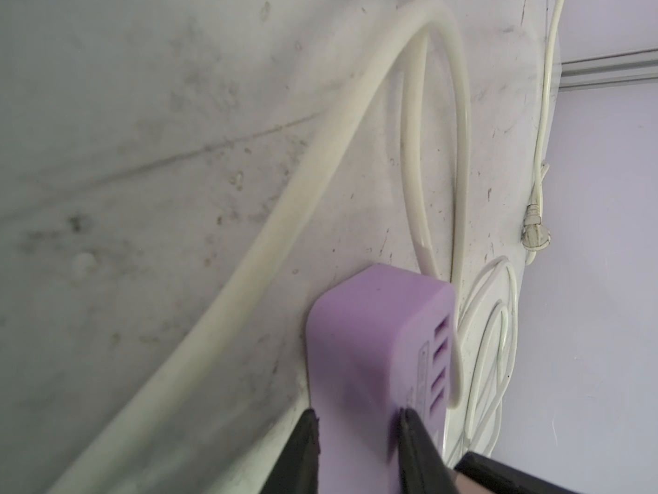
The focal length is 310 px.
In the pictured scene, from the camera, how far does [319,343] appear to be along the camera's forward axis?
0.10 metres

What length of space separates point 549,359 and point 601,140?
13.63 inches

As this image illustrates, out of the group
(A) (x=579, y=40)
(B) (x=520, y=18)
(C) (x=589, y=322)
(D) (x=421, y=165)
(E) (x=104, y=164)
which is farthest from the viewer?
(C) (x=589, y=322)

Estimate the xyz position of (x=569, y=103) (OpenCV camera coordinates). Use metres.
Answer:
(0.406, -0.227, 0.489)

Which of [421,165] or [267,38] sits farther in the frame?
[421,165]

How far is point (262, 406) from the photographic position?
9.7 centimetres

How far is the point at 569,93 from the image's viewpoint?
48.8 centimetres

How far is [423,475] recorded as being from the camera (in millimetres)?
66

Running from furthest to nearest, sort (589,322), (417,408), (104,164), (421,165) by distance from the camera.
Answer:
(589,322)
(421,165)
(417,408)
(104,164)

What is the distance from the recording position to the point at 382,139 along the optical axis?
0.12 metres

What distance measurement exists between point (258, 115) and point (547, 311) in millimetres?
589

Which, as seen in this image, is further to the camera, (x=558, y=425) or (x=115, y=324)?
(x=558, y=425)

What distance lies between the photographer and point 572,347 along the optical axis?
1.554 ft

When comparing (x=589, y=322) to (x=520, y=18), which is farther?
(x=589, y=322)

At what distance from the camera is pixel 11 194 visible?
5.2 cm

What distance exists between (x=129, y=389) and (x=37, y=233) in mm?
33

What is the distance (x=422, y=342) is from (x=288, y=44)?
0.286ft

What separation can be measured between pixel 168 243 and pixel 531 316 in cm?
60.1

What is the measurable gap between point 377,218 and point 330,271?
31 millimetres

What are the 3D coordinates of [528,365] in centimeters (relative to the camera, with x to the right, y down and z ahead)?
(35.1, 19.5, 51.3)

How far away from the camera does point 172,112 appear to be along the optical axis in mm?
65

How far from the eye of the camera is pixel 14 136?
5.1cm

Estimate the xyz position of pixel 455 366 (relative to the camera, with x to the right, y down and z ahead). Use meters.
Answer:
(0.060, 0.052, 0.141)
